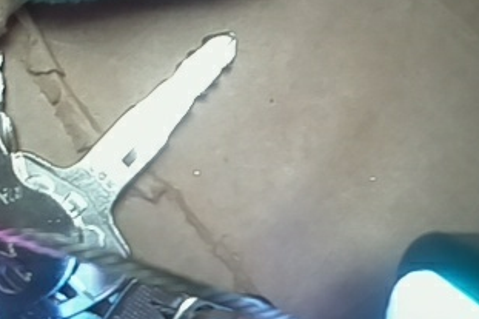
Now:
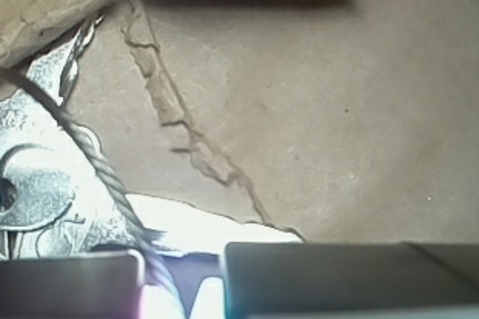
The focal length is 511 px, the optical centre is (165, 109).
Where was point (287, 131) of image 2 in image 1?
[210, 134]
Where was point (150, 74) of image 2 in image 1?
[57, 101]
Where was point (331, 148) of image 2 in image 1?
[260, 144]
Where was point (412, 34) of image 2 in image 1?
[329, 6]
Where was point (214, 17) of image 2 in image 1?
[116, 27]
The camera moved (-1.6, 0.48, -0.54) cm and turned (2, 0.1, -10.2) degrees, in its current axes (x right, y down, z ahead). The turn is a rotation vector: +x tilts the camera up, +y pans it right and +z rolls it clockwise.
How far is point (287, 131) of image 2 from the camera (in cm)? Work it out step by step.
In image 1: (210, 134)
Lens distortion: small
Without the rotation = (210, 134) rotated by (-2, -0.1, 10.2) degrees = (202, 159)
Disparity in x = 202 - 287 = -85 px
Pixels from centre = 202 - 165 = 37 px
Depth = (focal length · move right - pixels from centre · move ahead) / disparity = (511 · (-1.6) - 37 · (-0.54)) / (-85) = (-817.6 - (-19.98)) / (-85) = -797.62 / (-85) = 9.4 cm
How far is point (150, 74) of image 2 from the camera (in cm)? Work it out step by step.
In image 1: (57, 101)
Lens distortion: small
Without the rotation = (57, 101) rotated by (-2, -0.1, 10.2) degrees = (58, 100)
Disparity in x = 58 - 150 = -92 px
Pixels from centre = 58 - 165 = -107 px
Depth = (focal length · move right - pixels from centre · move ahead) / disparity = (511 · (-1.6) - (-107) · (-0.54)) / (-92) = (-817.6 - 57.78) / (-92) = -875.38 / (-92) = 9.5 cm
